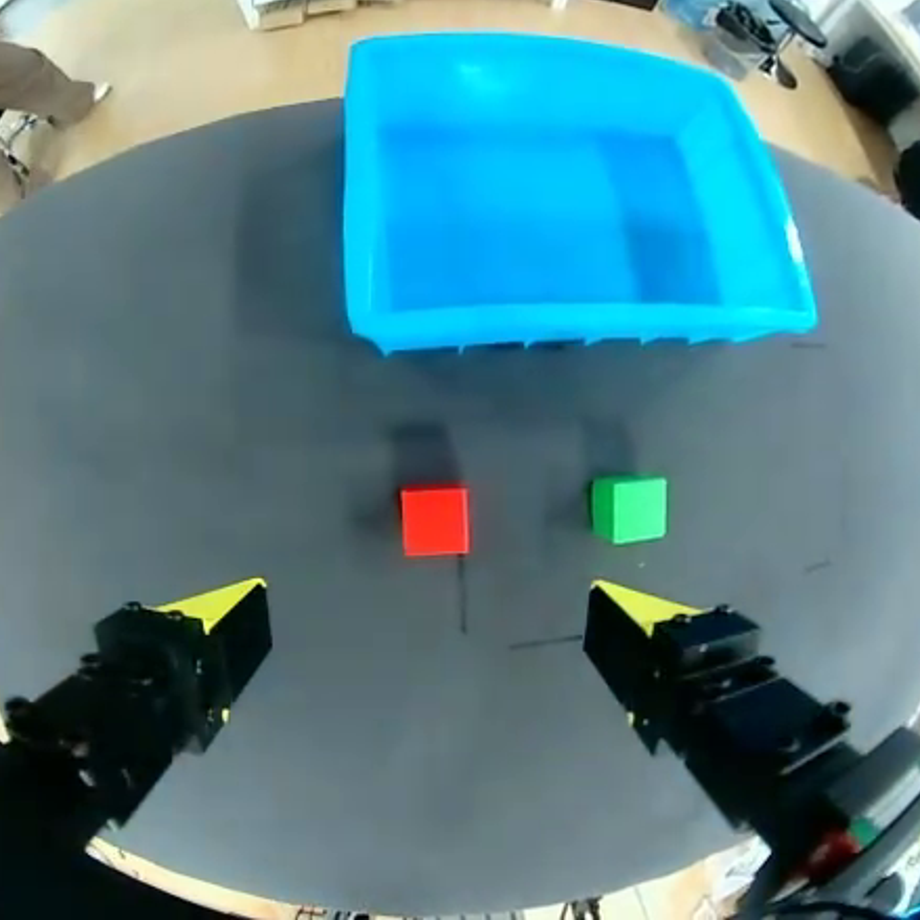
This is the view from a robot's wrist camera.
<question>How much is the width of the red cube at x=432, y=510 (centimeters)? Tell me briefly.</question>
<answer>Probably around 2.9 centimeters.</answer>
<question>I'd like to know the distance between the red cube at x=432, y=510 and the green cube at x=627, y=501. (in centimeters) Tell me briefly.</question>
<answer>The distance is about 9.3 centimeters.</answer>
